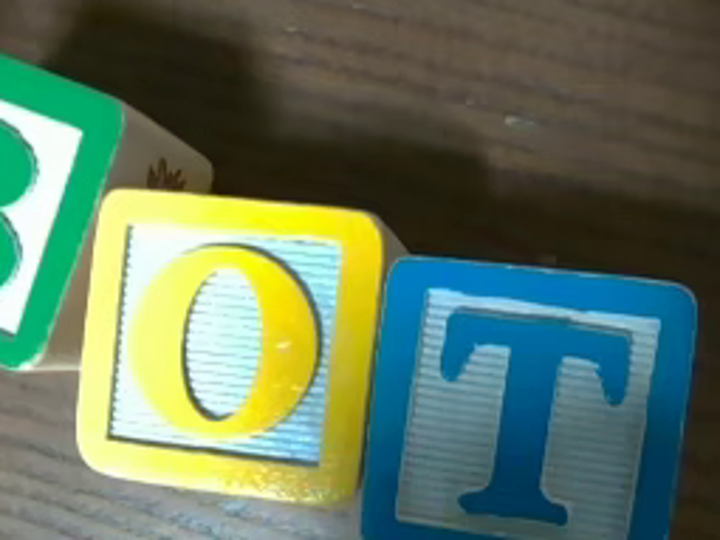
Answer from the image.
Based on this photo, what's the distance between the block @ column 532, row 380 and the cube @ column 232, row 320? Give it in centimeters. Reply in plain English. They're about 3.0 cm apart.
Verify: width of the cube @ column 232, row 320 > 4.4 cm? no
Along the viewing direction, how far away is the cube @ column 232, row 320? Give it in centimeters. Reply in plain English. Roughly 9.3 cm.
